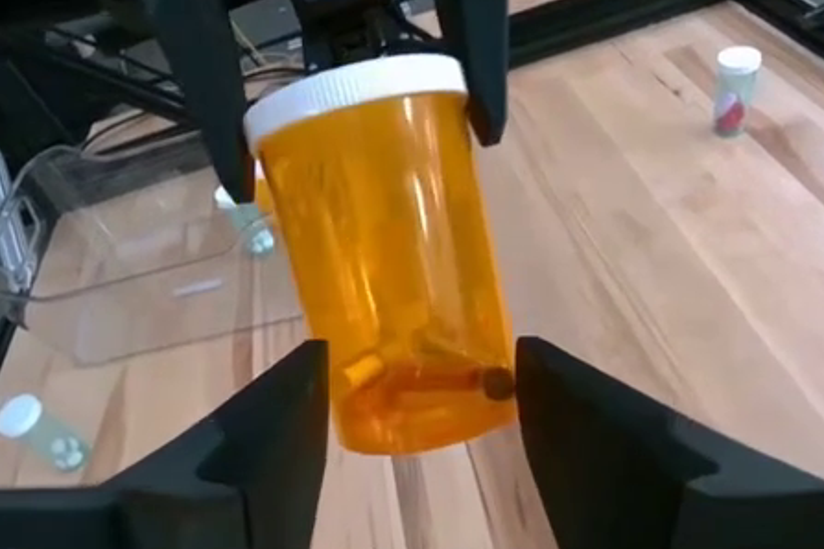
Question: Looking at this photo, which side of the small bottle @ (740, 59) holds the orange medicine bottle @ (358, 139), left or right?
Answer: left

Question: Using only one horizontal arrow key, which one, right or left, walks a crosshair from the small bottle @ (740, 59) onto the orange medicine bottle @ (358, 139)?
Answer: left

